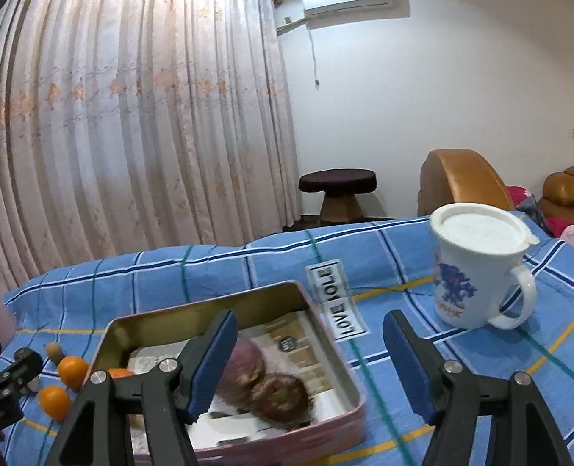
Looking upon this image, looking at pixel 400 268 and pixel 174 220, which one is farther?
pixel 174 220

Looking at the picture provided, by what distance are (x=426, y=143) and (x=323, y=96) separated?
103.7 cm

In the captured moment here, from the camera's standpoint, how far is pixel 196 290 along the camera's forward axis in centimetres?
27.1

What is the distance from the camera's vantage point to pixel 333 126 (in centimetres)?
225.4

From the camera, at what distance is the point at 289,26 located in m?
1.970

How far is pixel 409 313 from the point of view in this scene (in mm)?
234

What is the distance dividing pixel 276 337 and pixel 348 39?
2.541m

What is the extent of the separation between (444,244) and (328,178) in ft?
6.026

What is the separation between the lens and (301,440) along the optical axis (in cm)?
10.3

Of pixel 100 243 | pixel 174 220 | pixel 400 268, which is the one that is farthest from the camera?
pixel 174 220

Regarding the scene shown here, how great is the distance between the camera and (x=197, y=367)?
0.242 ft

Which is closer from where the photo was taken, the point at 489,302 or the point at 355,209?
the point at 489,302

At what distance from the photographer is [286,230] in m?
2.403

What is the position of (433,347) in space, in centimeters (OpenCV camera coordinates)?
(5.1, 4.0, 7.4)

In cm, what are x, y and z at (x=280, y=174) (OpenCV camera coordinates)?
(-6.4, -51.5, 225.9)

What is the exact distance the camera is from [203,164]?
1478 millimetres

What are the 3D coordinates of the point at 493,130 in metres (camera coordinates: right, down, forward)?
(1.774, -0.939, 1.613)

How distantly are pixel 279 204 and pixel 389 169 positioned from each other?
3.453 ft

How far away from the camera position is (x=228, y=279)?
0.274 meters

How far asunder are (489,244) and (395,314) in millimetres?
131

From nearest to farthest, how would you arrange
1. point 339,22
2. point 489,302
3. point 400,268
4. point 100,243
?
1. point 489,302
2. point 400,268
3. point 100,243
4. point 339,22

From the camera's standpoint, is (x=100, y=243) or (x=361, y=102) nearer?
(x=100, y=243)

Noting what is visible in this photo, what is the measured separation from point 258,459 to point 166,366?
0.297ft
